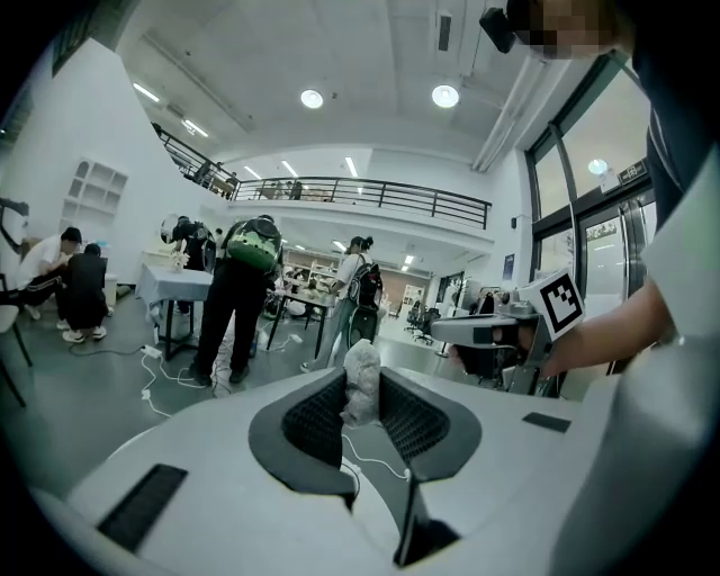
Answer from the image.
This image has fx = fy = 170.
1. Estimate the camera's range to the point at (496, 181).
382.3 cm
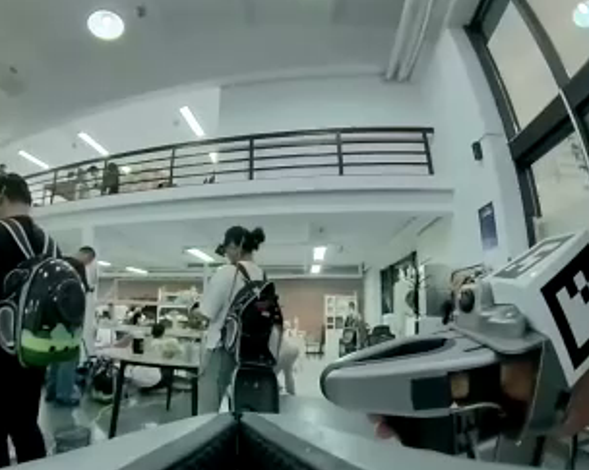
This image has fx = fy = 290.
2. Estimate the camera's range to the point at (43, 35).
416.0 cm
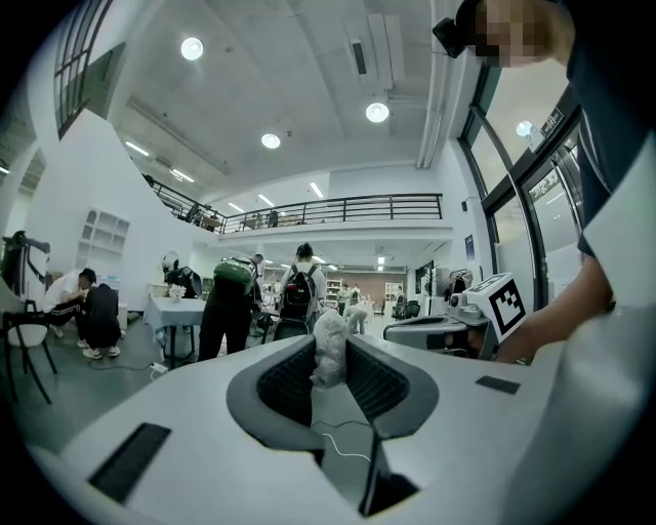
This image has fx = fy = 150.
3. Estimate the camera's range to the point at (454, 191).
343.4 cm
